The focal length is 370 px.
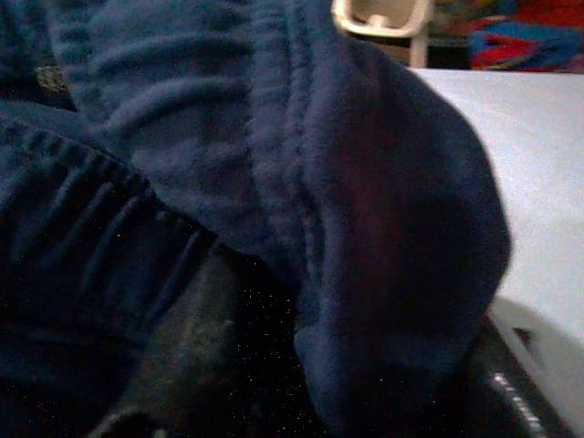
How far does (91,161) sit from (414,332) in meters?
0.08

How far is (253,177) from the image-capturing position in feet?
0.21

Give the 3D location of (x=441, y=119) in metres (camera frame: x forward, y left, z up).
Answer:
(0.071, -0.029, 0.019)

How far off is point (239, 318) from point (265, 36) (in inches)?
2.02

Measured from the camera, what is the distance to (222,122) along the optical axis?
0.217ft

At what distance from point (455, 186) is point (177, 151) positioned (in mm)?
51

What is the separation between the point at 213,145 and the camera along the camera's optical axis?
0.216 feet

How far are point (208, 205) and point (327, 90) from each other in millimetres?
29

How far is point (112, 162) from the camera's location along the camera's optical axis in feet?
0.29

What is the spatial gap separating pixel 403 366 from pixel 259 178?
0.131 ft

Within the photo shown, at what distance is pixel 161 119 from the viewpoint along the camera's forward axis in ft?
0.22

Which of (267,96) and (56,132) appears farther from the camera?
(56,132)

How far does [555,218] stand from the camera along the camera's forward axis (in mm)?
235

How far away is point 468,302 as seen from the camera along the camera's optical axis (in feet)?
0.21

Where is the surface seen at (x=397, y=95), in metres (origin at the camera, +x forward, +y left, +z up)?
(0.069, -0.020, 0.023)

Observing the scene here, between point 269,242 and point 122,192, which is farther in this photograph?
point 122,192

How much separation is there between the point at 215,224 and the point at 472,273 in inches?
1.82

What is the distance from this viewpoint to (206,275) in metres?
0.07

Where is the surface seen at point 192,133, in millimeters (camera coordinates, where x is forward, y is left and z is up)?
(67, 18, 15)

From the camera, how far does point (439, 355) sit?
0.06 m

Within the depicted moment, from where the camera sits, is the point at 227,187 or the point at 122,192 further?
the point at 122,192
